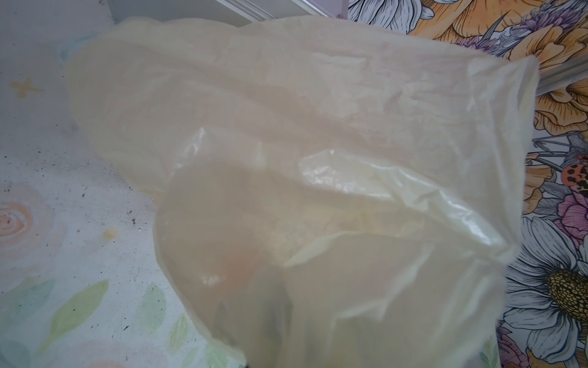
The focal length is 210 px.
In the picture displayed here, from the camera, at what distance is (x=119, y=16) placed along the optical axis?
0.256 meters

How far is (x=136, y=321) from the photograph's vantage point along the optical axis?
228 mm

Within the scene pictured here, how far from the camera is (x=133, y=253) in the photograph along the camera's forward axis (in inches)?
9.37

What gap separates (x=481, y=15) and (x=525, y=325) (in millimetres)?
728

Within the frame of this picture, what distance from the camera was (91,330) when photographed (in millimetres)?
211

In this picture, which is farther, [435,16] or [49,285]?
[435,16]

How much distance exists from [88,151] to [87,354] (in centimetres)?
19.8

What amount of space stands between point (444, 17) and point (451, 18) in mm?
17

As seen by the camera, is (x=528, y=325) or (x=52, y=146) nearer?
(x=52, y=146)

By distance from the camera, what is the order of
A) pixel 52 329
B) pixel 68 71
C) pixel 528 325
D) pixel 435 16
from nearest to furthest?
1. pixel 52 329
2. pixel 68 71
3. pixel 435 16
4. pixel 528 325

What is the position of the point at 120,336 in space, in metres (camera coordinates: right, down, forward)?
(-0.177, 0.159, 0.220)

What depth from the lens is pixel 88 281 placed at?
217 millimetres

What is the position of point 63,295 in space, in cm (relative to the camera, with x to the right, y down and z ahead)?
(-22.4, 11.1, 20.7)

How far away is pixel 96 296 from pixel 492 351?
2.674 ft

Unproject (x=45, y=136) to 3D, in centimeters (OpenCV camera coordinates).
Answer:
(-26.2, -4.1, 22.3)

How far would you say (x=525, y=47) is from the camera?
0.517 meters

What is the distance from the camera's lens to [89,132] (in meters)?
0.233

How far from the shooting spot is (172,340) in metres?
0.238

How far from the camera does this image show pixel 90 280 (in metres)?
0.218

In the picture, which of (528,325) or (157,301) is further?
(528,325)

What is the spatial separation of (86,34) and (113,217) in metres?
0.219

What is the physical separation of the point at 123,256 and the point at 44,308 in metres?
0.071

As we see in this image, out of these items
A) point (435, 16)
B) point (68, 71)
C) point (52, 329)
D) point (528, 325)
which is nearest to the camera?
point (52, 329)
